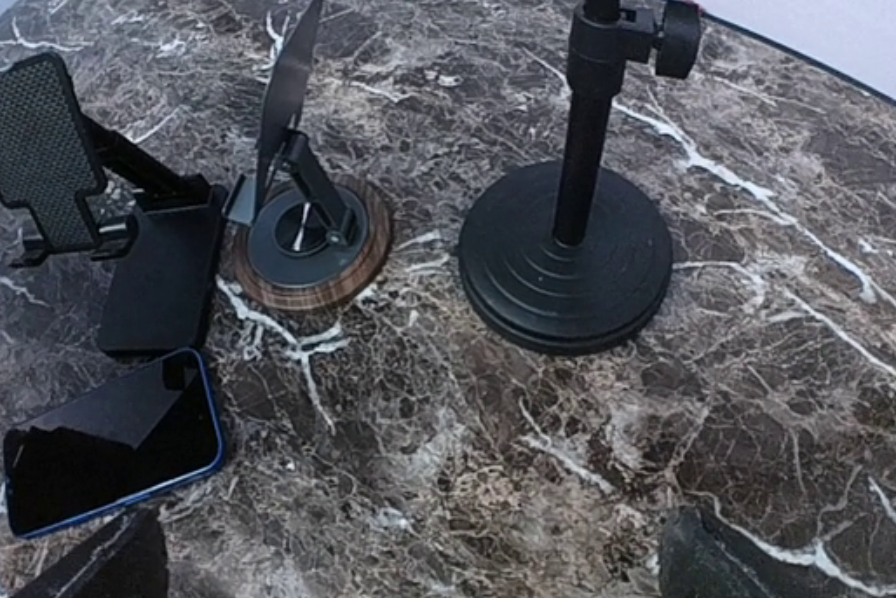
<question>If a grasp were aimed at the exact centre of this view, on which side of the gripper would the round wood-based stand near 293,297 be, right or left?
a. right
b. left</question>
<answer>b</answer>
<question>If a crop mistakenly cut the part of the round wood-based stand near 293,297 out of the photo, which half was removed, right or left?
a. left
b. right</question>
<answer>a</answer>
